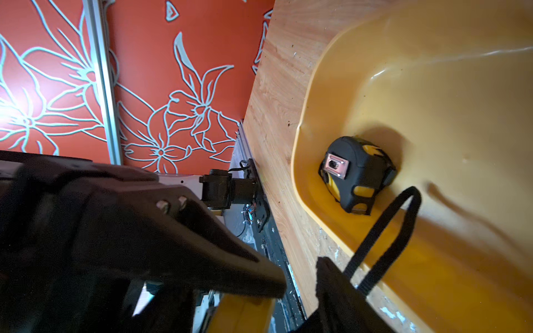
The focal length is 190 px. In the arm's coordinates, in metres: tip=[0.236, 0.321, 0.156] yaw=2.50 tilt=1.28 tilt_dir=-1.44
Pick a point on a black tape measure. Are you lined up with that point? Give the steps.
Black tape measure: at (358, 169)
Spot straight below the gripper: (381, 257)
Error right in the image ≈ -0.018 m
Error up in the image ≈ 0.065 m
Image right, in the arm's axes = (cos(yaw), sin(yaw)) = (cos(2.50), sin(2.50)) = (-0.801, 0.598)
Image up, in the arm's axes = (-sin(yaw), cos(yaw)) = (-0.598, -0.801)
Move = error right × image right + error up × image up = -0.018 × (-0.801, 0.598) + 0.065 × (-0.598, -0.801) = (-0.024, -0.063) m
New position = tip + move = (0.236, 0.321) + (-0.024, -0.063) = (0.212, 0.258) m
Length of the move = √((-0.024)² + (-0.063)²) = 0.067 m
Lined up (within 0.02 m)? 0.067 ≥ 0.02, so no
